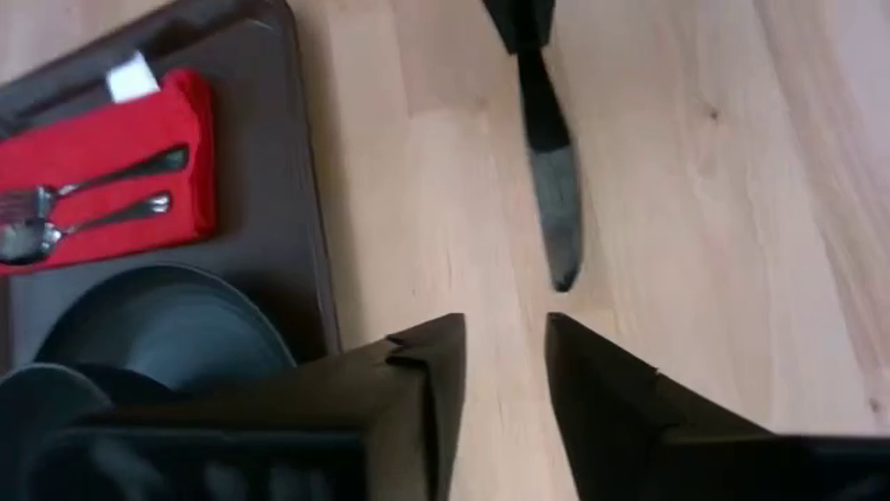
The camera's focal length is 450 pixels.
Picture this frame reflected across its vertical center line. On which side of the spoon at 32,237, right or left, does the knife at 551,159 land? Left
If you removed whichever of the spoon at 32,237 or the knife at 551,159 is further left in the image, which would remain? The knife
